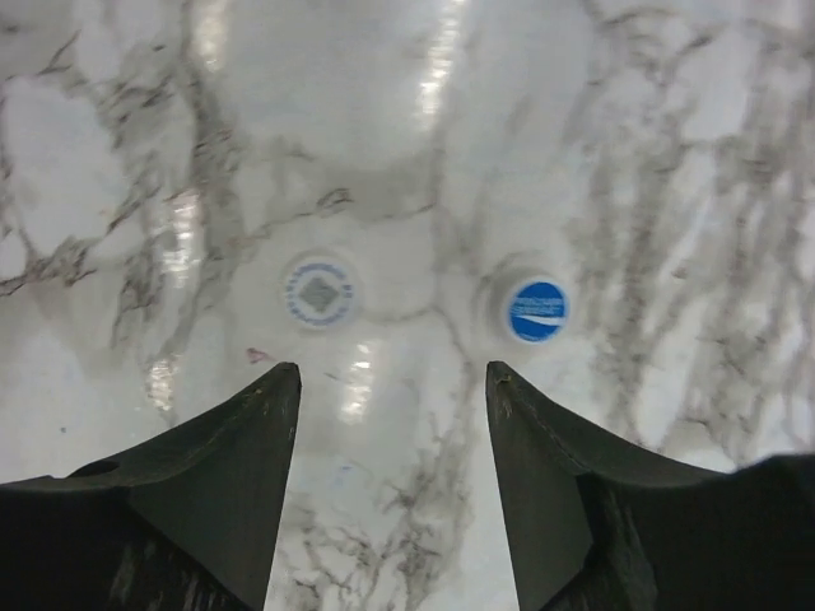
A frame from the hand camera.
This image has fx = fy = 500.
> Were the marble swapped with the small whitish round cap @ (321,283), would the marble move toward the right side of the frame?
yes
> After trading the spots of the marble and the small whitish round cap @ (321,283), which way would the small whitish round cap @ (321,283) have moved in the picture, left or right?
left
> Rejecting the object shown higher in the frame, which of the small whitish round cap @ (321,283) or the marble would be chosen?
the small whitish round cap
